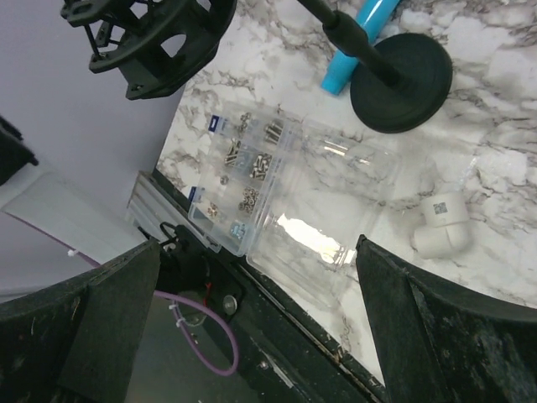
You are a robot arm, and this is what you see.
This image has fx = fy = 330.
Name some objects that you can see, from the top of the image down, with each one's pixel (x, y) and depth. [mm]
- blue cylinder: [374, 14]; 366 mm
- black round stand: [425, 68]; 339 mm
- clear plastic organizer box: [290, 196]; 457 mm
- white plastic pipe elbow: [445, 232]; 301 mm

